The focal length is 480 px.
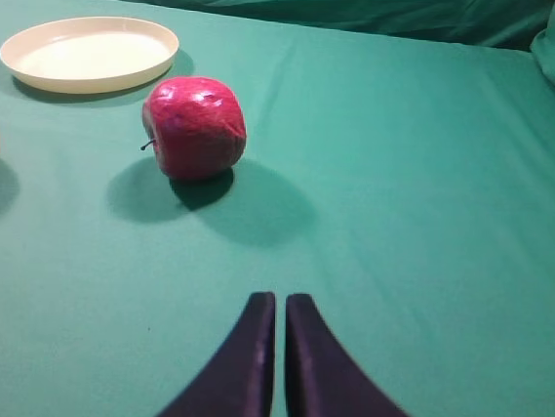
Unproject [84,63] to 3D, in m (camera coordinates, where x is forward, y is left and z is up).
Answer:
(0.531, 0.214, 0.160)

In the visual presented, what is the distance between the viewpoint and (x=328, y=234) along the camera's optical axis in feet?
1.132

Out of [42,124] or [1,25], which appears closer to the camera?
[42,124]

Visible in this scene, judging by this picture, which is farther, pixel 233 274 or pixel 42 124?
pixel 42 124

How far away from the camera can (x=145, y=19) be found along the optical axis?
657 mm

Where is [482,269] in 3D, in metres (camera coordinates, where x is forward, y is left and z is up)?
(0.327, -0.137, -0.040)

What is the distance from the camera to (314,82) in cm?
53.1

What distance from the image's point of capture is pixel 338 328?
0.936 ft

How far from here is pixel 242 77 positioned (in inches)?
20.90

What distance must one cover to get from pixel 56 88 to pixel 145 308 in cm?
28.9

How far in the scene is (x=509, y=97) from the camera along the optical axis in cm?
52.2

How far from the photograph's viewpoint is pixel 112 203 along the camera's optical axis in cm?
36.1

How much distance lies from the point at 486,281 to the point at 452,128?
19.7cm

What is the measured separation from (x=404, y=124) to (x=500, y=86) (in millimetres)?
156

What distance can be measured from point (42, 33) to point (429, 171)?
1.516 ft

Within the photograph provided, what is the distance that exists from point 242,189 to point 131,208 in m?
0.085

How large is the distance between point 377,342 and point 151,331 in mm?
129

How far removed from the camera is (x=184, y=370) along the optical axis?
261 millimetres

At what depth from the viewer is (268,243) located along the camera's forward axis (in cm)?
33.6

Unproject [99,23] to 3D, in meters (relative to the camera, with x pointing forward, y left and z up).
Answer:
(0.593, 0.221, 0.229)

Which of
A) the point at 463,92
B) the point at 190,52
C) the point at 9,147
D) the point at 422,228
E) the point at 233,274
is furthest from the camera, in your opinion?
the point at 190,52

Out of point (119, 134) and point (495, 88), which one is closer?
point (119, 134)

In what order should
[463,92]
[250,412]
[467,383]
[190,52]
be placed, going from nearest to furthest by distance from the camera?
1. [250,412]
2. [467,383]
3. [463,92]
4. [190,52]
